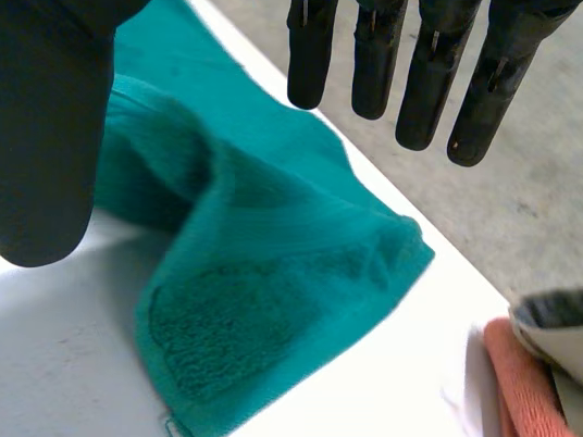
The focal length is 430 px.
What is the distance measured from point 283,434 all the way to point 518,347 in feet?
0.766

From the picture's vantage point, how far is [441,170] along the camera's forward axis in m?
0.622

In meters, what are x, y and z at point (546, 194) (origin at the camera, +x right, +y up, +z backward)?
(0.347, 0.033, -0.572)

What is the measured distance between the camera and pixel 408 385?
0.257 meters

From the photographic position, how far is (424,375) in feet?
0.913

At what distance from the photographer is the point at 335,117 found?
0.670 metres

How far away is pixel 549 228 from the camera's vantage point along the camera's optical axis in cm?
57.8

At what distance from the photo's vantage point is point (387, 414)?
222 mm

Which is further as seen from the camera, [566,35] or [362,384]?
[566,35]

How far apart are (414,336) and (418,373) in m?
0.041

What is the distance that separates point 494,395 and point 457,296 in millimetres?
137

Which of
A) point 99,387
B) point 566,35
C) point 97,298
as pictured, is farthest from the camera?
point 566,35

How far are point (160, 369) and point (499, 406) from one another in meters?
0.272

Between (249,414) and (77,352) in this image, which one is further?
(249,414)

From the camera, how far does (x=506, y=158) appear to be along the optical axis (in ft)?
1.916

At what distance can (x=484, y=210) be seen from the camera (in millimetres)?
608

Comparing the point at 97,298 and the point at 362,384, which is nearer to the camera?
the point at 97,298

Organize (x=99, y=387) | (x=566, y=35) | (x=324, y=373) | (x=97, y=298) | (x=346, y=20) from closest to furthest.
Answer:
(x=99, y=387)
(x=97, y=298)
(x=324, y=373)
(x=566, y=35)
(x=346, y=20)

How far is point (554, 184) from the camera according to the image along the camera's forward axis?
1.857 feet

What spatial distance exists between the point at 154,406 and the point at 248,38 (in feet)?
2.172

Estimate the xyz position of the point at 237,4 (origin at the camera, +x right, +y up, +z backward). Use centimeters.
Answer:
(-8.7, 34.5, -70.0)

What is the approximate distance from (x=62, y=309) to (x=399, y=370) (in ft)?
0.647

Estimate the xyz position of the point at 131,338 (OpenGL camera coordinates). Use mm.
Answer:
(-59, -44, -156)
